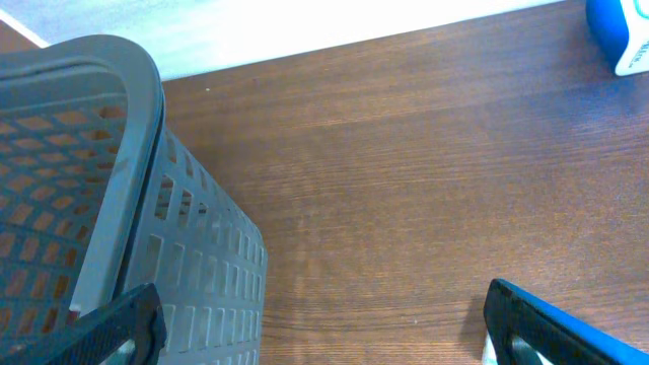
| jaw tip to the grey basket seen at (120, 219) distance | 101 millimeters |
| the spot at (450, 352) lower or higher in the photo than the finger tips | lower |
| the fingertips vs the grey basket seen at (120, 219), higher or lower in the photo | lower |
